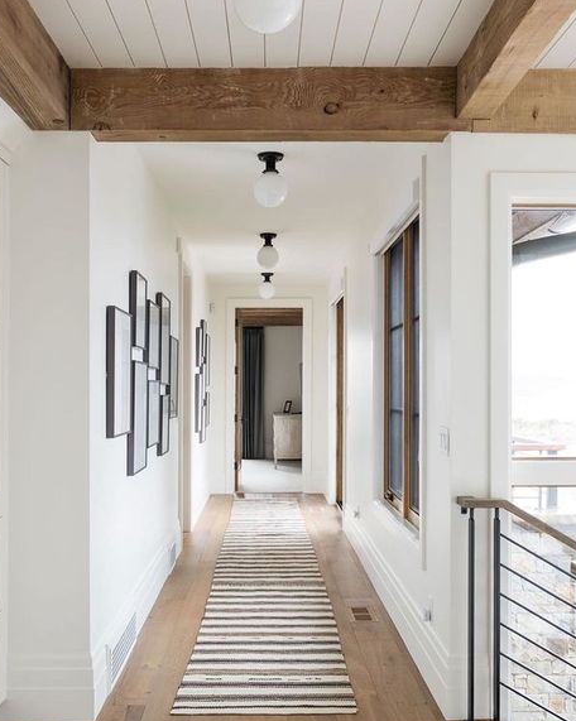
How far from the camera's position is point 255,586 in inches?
185

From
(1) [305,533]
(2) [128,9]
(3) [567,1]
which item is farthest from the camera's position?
(1) [305,533]

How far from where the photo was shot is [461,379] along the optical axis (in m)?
2.90

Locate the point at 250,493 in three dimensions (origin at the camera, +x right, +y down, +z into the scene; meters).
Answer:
(-0.43, 1.52, 8.84)

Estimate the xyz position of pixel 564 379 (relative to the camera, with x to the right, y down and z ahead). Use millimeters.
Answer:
(1113, 76, 3120)

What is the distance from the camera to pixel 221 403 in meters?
8.74

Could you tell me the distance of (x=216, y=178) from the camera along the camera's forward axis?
4306mm

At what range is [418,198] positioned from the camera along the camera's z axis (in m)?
3.48

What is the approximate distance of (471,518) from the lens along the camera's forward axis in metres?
2.81

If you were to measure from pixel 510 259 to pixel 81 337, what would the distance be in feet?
5.41

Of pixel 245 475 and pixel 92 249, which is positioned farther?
pixel 245 475

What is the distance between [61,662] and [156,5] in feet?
7.55

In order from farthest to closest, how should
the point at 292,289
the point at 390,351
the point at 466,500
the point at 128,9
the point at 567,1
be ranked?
the point at 292,289 > the point at 390,351 > the point at 466,500 > the point at 128,9 > the point at 567,1

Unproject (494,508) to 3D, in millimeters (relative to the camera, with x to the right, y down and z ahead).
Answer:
(751, 537, 2816)

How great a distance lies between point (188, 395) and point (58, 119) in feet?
12.2

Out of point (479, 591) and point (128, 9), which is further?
point (479, 591)

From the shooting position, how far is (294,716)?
9.52 feet

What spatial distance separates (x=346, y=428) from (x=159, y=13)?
4.40 metres

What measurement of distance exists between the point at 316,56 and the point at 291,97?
0.59 ft

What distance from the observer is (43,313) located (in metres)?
2.86

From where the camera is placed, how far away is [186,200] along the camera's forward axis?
15.7 ft

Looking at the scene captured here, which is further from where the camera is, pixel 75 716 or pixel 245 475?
pixel 245 475

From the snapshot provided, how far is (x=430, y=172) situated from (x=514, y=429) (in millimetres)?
1141
